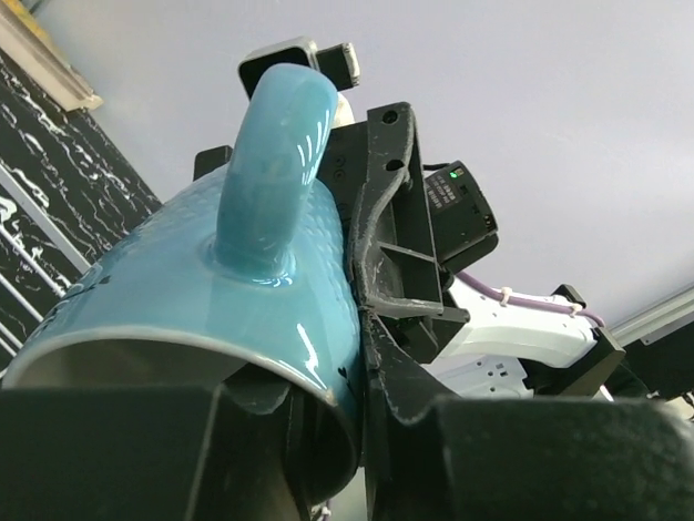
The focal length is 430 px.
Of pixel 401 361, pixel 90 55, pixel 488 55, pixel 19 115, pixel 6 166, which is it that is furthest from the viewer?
pixel 90 55

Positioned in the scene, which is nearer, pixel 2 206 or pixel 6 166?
pixel 2 206

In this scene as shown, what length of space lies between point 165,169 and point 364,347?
750 millimetres

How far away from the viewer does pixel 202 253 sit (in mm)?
99

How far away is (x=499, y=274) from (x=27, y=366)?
754 mm

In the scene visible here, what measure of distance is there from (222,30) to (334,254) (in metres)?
0.697

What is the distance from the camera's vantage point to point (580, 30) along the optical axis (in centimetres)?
64.4

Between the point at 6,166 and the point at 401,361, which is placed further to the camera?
the point at 6,166

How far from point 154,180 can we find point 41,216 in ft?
0.875

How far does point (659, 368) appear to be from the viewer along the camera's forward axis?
0.832 m

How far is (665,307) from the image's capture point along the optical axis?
0.731 m

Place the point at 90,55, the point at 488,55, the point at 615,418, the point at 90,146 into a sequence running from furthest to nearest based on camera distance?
the point at 90,55 > the point at 488,55 > the point at 90,146 > the point at 615,418

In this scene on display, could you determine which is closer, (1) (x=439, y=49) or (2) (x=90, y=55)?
(1) (x=439, y=49)

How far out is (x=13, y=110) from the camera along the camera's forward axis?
0.533 metres

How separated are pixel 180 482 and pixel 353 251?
0.108 m

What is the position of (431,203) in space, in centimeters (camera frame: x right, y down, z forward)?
(5.4, -3.6, 27.7)

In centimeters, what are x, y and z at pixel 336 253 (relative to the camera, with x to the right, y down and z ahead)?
(-0.3, -0.2, 13.6)

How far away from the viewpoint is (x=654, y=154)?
682mm

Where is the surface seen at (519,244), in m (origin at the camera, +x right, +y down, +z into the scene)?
(0.297, -0.028, 0.744)

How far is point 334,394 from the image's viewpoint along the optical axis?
0.294 ft

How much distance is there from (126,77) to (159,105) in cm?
6.9

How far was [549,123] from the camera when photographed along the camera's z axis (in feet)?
2.250

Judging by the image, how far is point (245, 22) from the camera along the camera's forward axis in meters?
0.685
